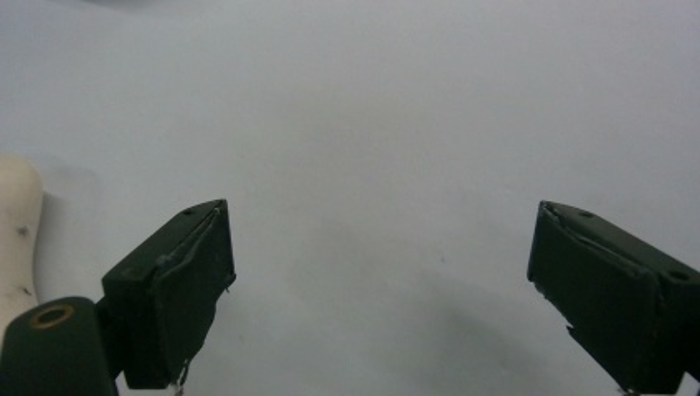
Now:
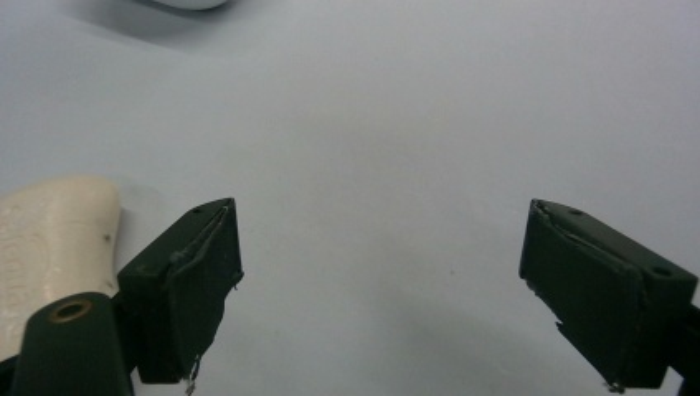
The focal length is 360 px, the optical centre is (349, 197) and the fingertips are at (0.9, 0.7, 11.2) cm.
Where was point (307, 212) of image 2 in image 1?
[276, 194]
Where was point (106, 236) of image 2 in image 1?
[21, 229]
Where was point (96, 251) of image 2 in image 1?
[8, 248]
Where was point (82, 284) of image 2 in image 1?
out of view
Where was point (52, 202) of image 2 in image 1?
out of view
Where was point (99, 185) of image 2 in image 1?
[14, 167]
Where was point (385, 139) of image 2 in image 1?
[363, 114]
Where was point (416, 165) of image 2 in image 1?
[399, 143]
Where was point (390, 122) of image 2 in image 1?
[369, 95]
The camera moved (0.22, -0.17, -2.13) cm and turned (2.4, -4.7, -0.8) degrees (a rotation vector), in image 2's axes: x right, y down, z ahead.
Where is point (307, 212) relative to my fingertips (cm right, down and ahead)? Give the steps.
Same point in image 1: (276, 194)
Lens distortion: small
With the camera's turn undone = (276, 194) rotated by (-2.4, 4.7, 0.8) degrees = (306, 208)
Disparity in y = 208 - 212 = -4 px, too small to triangulate
Depth ~ 16.5 cm
Right of the camera = (x - centre x) * depth / focal length = (307 - 349) * 16.5 / 360 = -1.9 cm
Down from the camera = (y - centre y) * depth / focal length = (212 - 197) * 16.5 / 360 = 0.7 cm
Offset = (right, down, depth) - fingertips = (-1.9, 0.7, 16.5) - (0.9, 0.7, 11.2) = (-2.8, 0.0, 5.3) cm
Between the fingers? no
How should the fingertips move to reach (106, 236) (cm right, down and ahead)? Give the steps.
Same point in image 1: (21, 229)
Lens distortion: small
With the camera's turn undone = (21, 229) rotated by (-2.4, 4.7, 0.8) degrees = (70, 238)
Disparity in x = 70 - 106 = -36 px
Pixels from centre = 70 - 349 = -279 px
Depth = (focal length * move right - pixels from centre * move ahead) / disparity = (360 * 0.22 - (-279) * (-2.13)) / (-36) = (79.2 - 594.27) / (-36) = -515.07 / (-36) = 14.3 cm
Right of the camera = (x - centre x) * depth / focal length = (106 - 349) * 14.3 / 360 = -9.7 cm
Down from the camera = (y - centre y) * depth / focal length = (236 - 197) * 14.3 / 360 = 1.5 cm
Offset = (right, down, depth) - fingertips = (-9.7, 1.5, 14.3) - (0.9, 0.7, 11.2) = (-10.6, 0.8, 3.1) cm
Between the fingers? no
